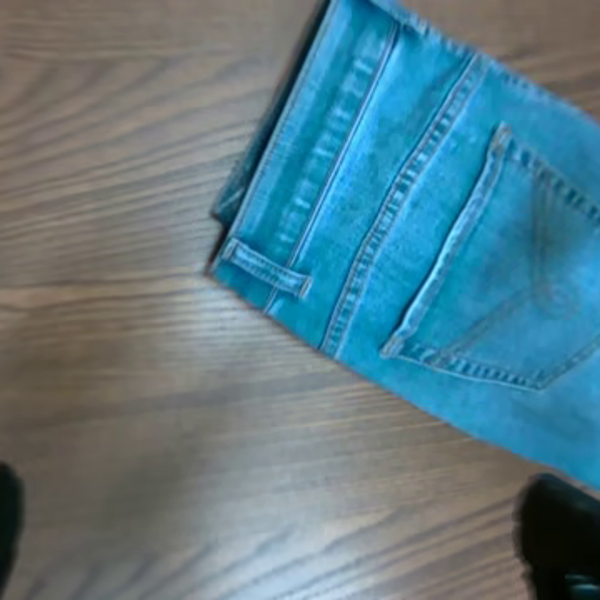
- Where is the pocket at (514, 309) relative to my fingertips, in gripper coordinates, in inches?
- Move 5.7 inches to the right, 2.9 inches down and 8.6 inches forward.
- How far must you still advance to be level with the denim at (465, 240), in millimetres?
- It's 227 millimetres.
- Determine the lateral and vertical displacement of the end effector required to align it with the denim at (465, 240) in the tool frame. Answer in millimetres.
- In the end effector's frame, pointing the fingers straight at the denim at (465, 240) calls for a shift of 112 millimetres to the right and 34 millimetres down.
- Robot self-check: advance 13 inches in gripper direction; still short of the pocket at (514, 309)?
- no
